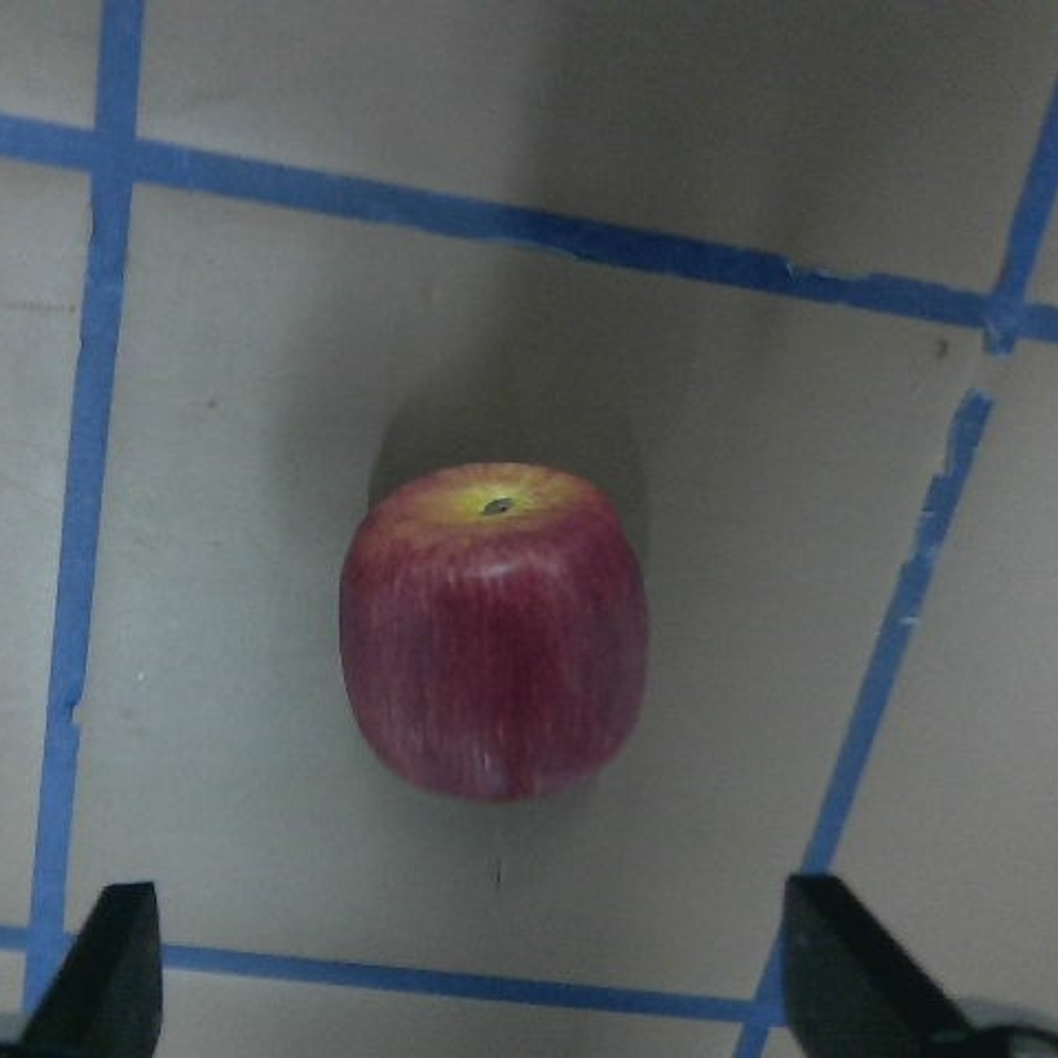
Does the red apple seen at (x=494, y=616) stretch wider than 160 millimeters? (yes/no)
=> no
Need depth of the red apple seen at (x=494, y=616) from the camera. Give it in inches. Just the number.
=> 8.6
